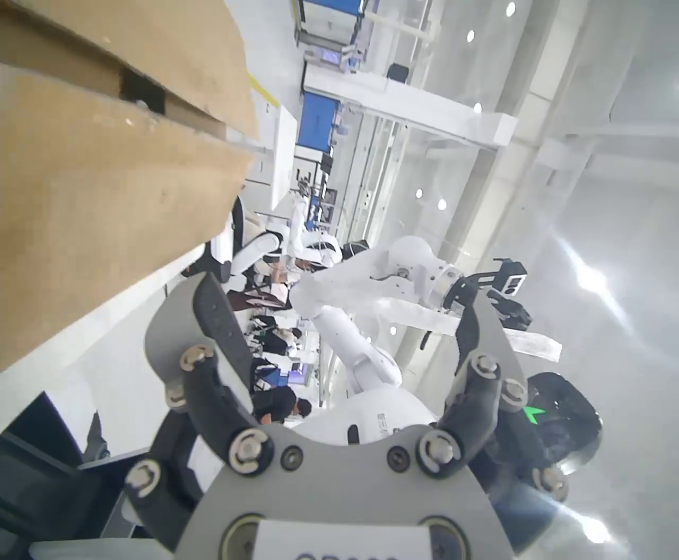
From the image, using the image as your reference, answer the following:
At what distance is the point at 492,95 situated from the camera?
4.519 meters

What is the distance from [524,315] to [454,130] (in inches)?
223.96

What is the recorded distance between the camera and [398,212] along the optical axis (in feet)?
22.159

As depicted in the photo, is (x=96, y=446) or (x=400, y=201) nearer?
(x=96, y=446)

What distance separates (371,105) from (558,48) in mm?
3236

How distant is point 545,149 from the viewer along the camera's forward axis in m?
4.367

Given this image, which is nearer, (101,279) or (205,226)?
(101,279)

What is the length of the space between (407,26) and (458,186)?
3.210 metres

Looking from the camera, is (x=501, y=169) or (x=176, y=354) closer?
(x=176, y=354)

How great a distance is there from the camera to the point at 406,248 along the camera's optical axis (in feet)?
1.459

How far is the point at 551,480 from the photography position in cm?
6.1

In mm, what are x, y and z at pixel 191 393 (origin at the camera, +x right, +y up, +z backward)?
(-45, -33, -72)

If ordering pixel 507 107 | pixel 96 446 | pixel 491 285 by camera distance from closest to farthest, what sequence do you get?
pixel 491 285, pixel 96 446, pixel 507 107

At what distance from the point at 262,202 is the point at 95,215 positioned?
3.047 metres

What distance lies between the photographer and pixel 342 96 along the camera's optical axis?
474.6 cm

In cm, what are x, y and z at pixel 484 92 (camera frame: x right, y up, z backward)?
(263.3, 358.3, -461.9)

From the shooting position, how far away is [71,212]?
0.101 meters

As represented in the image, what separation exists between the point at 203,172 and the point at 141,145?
0.310 ft

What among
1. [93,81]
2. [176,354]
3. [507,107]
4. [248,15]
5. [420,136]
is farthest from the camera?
[420,136]

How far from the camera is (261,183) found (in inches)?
111.15

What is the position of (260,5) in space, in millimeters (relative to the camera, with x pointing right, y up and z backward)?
(-822, 2607, -2203)

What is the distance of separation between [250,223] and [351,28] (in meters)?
3.713

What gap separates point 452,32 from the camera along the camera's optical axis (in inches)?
174.82
